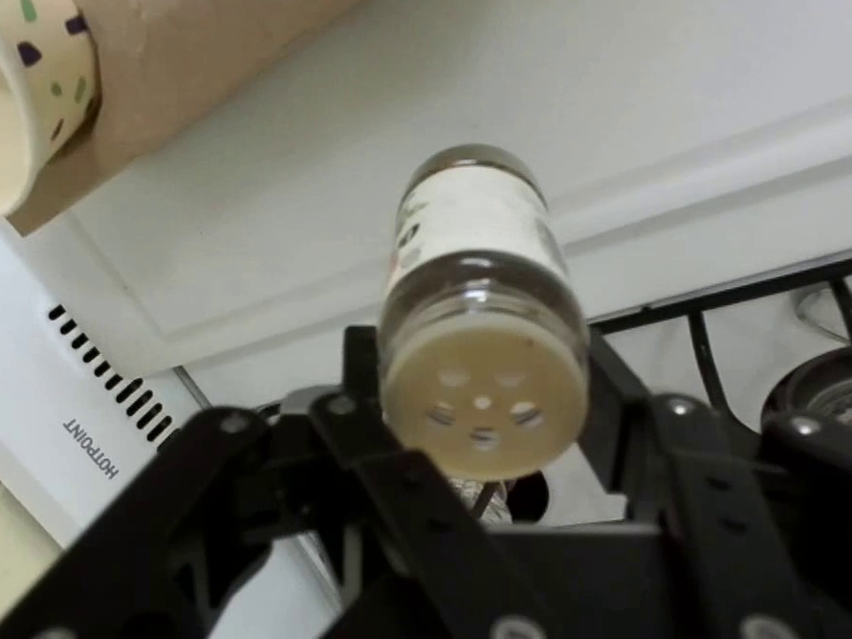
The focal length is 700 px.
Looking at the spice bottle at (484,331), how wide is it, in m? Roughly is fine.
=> The spice bottle at (484,331) measures 0.04 metres across.
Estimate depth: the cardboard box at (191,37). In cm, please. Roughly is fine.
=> The distance from the camera to the cardboard box at (191,37) is 21 centimetres.
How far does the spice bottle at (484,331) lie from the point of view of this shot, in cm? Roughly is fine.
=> The camera sees the spice bottle at (484,331) at a depth of 14 centimetres.
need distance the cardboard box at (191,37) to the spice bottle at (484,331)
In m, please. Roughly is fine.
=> The real-world distance between the cardboard box at (191,37) and the spice bottle at (484,331) is approximately 0.13 metres.
